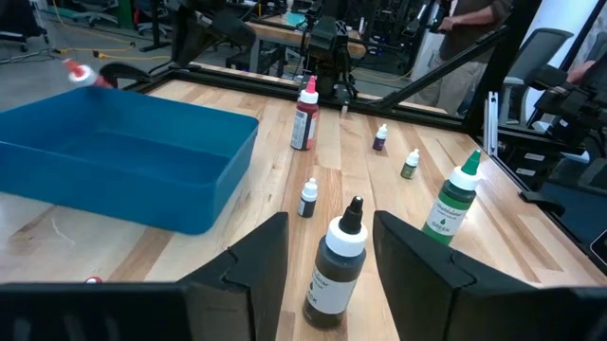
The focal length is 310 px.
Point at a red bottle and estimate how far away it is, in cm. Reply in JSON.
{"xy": [306, 113], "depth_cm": 48.8}
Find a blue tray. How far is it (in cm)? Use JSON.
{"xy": [127, 155], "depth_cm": 41.1}
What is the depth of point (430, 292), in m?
0.066
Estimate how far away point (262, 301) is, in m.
0.069
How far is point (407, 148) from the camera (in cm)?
60.5
